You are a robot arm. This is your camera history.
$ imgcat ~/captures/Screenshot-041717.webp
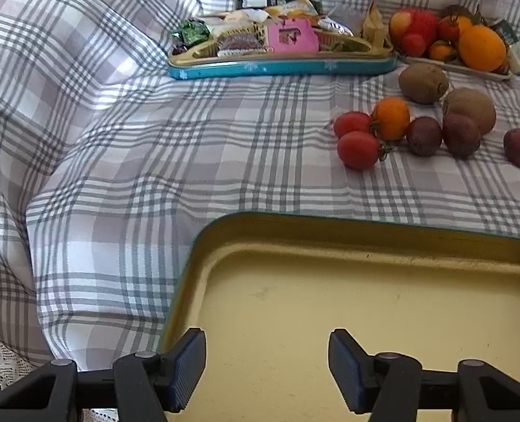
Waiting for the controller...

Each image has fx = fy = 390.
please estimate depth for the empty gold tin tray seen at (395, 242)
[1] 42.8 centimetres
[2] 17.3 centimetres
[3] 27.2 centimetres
3
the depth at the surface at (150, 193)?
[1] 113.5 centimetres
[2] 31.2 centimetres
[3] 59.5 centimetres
2
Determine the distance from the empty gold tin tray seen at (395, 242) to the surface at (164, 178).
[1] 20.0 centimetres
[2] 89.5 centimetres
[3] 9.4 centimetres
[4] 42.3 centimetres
1
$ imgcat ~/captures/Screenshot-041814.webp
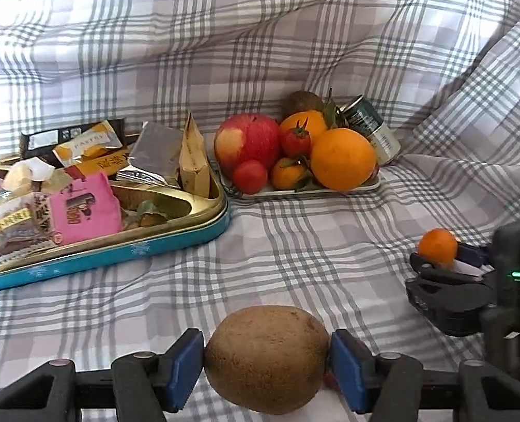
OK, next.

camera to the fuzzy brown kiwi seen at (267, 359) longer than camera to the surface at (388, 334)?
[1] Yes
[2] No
2
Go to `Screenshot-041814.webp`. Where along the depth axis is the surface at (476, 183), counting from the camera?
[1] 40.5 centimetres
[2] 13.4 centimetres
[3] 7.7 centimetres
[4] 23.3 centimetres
1
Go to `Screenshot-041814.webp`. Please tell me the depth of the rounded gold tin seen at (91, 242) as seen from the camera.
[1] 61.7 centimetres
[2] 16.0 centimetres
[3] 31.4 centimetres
3
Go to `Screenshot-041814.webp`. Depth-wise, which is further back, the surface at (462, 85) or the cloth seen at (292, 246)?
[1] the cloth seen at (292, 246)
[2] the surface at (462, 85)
2
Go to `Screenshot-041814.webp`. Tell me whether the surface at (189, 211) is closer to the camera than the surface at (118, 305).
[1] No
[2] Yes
1
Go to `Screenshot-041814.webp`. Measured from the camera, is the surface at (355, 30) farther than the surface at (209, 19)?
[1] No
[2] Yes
2
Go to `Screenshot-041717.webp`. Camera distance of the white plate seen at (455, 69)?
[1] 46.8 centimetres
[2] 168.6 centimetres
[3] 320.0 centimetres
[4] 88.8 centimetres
1
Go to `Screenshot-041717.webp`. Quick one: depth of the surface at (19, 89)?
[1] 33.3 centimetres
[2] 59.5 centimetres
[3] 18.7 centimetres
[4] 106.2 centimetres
1
